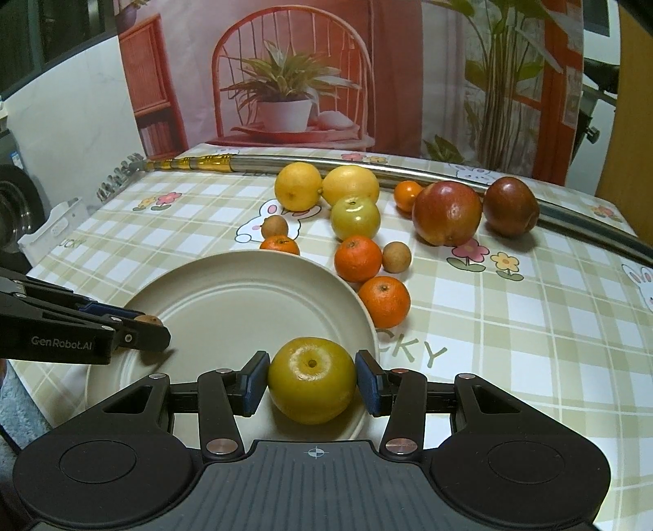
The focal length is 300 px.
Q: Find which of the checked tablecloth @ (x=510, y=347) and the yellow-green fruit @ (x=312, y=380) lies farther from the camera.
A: the checked tablecloth
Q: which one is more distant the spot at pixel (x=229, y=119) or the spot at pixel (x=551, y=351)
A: the spot at pixel (x=229, y=119)
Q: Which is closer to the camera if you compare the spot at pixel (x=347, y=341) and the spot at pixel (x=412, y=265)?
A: the spot at pixel (x=347, y=341)
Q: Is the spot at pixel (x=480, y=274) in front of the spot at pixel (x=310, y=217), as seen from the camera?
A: yes
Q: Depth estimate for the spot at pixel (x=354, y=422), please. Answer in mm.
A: 133mm
